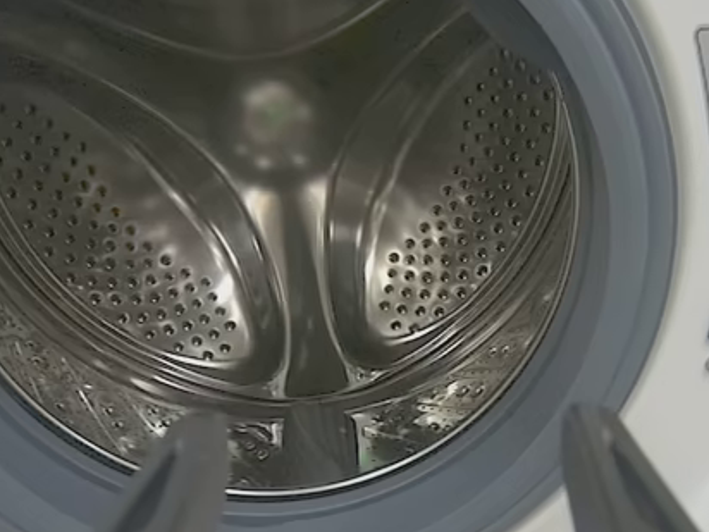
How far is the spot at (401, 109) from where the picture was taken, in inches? 27.1 in
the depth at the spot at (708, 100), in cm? 33.1 cm
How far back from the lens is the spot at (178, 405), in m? 0.729 m
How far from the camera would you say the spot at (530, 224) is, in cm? 71.0 cm
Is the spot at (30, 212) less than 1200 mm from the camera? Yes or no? Yes
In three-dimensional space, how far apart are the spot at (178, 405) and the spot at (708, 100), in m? 0.528 m
